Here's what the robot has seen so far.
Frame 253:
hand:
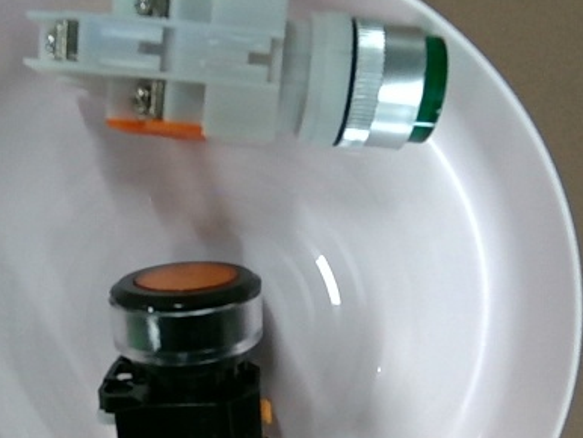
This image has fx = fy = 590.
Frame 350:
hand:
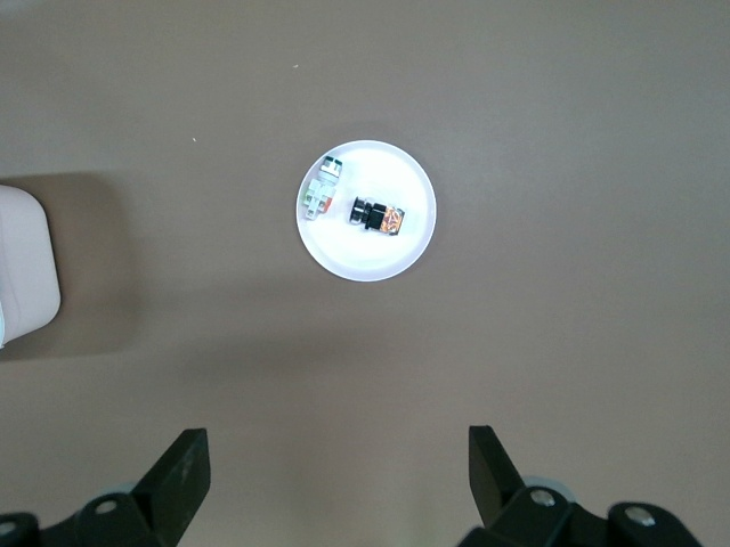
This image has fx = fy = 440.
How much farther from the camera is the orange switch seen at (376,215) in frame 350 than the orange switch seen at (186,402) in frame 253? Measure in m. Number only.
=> 0.445
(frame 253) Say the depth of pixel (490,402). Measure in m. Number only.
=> 0.153
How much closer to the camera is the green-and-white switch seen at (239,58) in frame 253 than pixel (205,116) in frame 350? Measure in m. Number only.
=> 0.475
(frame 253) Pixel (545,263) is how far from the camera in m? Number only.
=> 0.145
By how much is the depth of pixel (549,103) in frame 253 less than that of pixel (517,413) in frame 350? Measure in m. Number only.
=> 0.472
